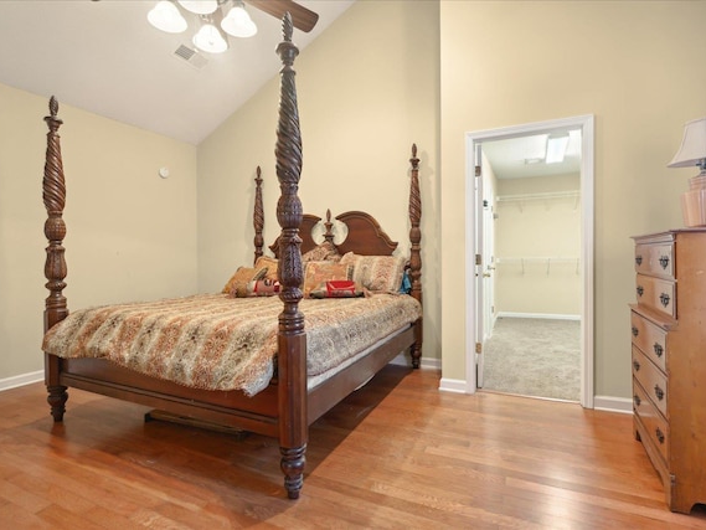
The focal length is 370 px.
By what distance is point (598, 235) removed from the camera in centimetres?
252

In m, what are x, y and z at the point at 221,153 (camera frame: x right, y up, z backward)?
(-1.64, 1.39, -4.60)

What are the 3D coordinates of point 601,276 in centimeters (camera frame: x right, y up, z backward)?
(170, -8, -252)

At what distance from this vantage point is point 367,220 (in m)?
3.76

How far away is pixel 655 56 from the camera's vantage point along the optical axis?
94.4 inches

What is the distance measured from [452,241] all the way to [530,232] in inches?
164

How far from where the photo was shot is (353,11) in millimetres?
3845

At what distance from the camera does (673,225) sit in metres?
2.36

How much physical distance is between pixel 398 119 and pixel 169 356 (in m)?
2.96

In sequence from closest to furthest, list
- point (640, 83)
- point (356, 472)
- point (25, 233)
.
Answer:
1. point (356, 472)
2. point (640, 83)
3. point (25, 233)

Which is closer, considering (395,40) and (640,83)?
(640,83)

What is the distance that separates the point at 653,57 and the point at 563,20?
2.06ft

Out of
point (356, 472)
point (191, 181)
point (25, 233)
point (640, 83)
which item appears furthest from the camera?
point (191, 181)

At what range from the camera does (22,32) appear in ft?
9.09

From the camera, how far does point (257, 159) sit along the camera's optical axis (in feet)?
14.4

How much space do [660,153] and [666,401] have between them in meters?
1.71

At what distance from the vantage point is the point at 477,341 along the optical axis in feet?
9.51

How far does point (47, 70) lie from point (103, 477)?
3.25 metres

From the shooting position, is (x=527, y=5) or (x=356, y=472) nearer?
(x=356, y=472)

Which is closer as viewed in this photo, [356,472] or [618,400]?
[356,472]

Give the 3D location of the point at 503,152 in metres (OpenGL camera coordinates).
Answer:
(1.98, 1.49, -4.87)

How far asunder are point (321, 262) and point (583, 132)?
2337 millimetres

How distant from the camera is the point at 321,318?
2.05 m
